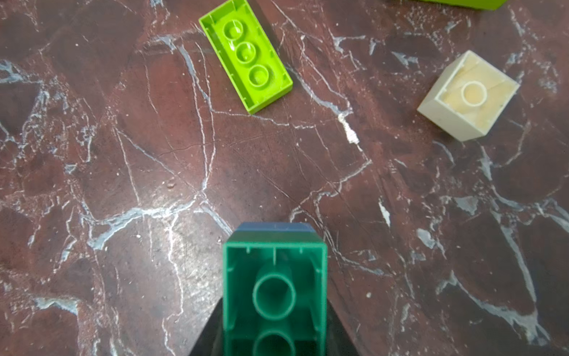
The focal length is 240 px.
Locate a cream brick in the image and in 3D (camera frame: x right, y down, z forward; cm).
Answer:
[468,95], at (10.0, -4.2, 13.7)

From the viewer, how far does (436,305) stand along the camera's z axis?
0.155 meters

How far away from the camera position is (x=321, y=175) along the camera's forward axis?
0.158m

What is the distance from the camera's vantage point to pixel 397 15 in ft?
0.530

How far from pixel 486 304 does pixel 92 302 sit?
246 millimetres

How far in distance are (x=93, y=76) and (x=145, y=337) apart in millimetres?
167

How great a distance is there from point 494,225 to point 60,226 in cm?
27.8

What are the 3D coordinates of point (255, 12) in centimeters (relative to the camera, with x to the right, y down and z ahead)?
(-2.0, -10.5, 16.3)

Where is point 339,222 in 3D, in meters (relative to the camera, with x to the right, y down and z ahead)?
(0.034, 0.026, 0.157)

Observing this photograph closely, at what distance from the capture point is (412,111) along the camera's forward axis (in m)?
0.159

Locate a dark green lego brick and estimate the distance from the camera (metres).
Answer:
(274, 258), 0.081 metres

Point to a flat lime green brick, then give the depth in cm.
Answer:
(246, 53), 15.3 cm

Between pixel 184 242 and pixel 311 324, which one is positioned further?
pixel 184 242

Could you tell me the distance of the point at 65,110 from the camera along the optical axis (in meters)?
0.161

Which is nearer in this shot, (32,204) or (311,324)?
(311,324)

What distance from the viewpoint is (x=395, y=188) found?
15.7 centimetres

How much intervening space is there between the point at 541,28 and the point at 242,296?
23.1 cm

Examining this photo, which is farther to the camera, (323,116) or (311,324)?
(323,116)

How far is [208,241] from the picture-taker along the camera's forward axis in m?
0.157

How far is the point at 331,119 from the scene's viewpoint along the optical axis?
15.9 cm
